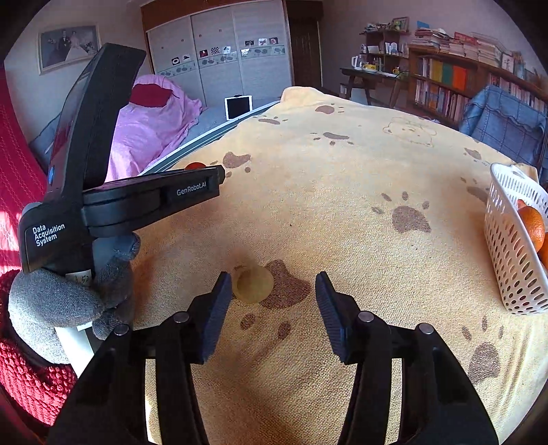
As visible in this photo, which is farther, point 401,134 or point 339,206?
point 401,134

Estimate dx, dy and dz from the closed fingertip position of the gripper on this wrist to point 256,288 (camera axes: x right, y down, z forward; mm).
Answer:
(-13, 10, 20)

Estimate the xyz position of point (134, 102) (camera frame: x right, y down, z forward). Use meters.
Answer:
(-1.198, -1.068, 1.321)

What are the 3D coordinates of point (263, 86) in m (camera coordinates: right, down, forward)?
(-0.142, -2.317, 3.010)

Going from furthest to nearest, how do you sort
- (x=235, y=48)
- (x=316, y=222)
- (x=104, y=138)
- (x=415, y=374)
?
(x=235, y=48) → (x=316, y=222) → (x=104, y=138) → (x=415, y=374)

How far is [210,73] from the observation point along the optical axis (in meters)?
2.80

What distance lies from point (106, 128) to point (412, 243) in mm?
229

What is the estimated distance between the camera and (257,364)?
0.368 ft

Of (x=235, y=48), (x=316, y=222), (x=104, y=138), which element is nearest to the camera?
(x=104, y=138)

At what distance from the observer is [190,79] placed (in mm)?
2809

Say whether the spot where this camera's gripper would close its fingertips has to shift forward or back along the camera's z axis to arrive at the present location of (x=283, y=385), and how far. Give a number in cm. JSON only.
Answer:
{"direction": "back", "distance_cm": 2.7}

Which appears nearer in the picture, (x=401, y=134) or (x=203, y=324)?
(x=203, y=324)

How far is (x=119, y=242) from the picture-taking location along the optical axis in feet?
0.34

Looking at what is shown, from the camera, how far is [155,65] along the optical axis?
2.51m

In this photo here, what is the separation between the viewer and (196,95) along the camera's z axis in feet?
9.93

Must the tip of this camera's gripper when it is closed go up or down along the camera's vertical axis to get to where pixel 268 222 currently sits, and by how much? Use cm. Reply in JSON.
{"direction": "up", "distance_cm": 3.8}

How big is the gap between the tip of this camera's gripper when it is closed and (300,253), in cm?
4.9

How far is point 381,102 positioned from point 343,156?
2.78m

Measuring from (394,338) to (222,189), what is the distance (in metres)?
0.23

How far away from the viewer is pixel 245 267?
16.7 cm

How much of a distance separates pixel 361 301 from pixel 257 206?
136 mm

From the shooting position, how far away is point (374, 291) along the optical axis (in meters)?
0.14

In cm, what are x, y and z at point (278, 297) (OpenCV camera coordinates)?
(0.5, 5.3, 14.6)

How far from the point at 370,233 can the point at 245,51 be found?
12.290 ft

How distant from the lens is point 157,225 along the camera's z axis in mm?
215

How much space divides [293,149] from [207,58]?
371.2 centimetres

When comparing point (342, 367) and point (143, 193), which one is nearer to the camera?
point (143, 193)
